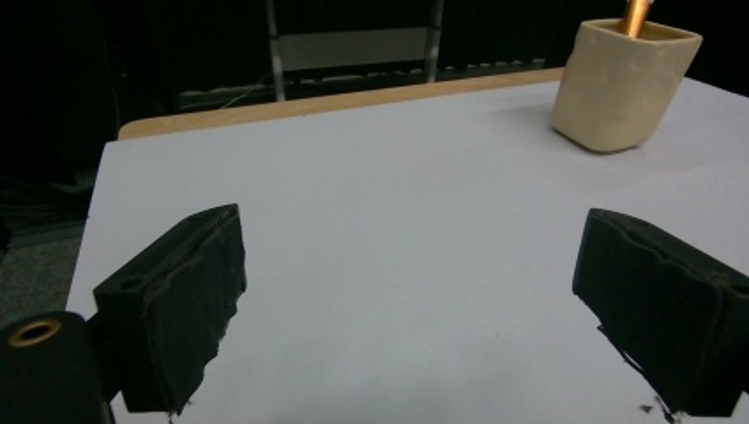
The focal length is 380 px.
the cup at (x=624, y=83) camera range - 340 millimetres
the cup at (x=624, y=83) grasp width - 100 millimetres
